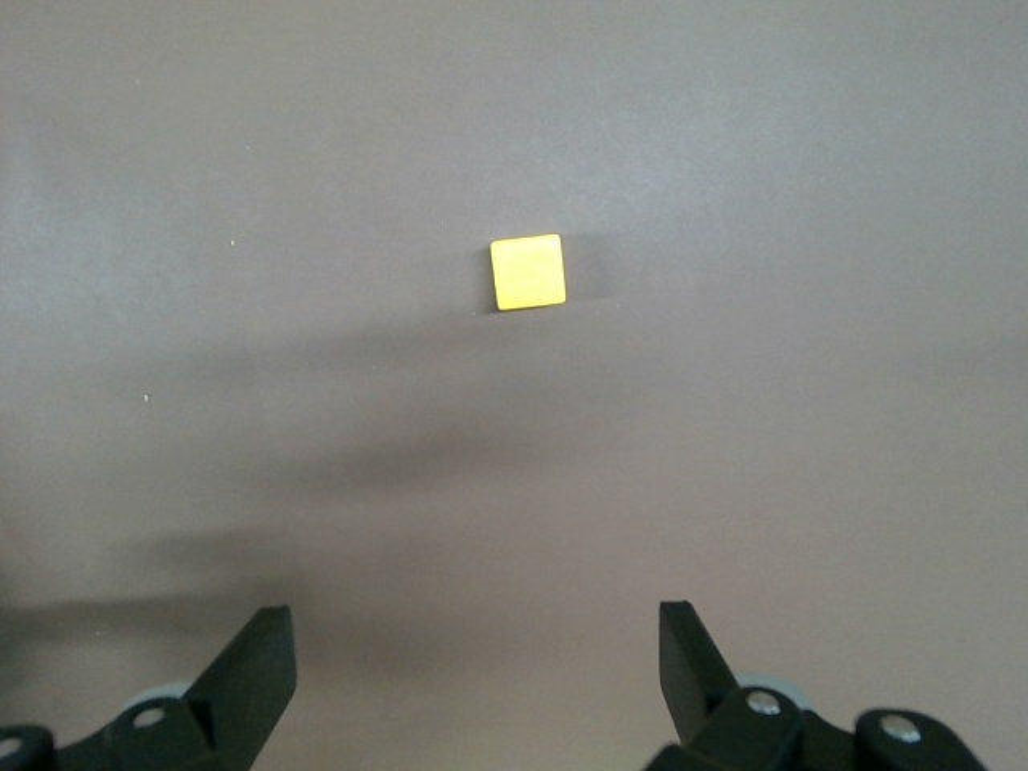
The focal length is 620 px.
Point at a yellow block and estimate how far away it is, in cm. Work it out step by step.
Pixel: (526, 264)
Endpoints: (524, 238), (533, 305)
Size in pixels = √((533 - 524)² + (305 - 238)²) = 68 px
Actual size ≈ 4.8 cm
Depth = focal length · actual size / size in pixels = 620 · 4.8 / 68 = 43.8 cm
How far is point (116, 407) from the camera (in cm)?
52.2
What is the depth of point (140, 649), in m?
0.574
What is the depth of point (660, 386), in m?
0.507
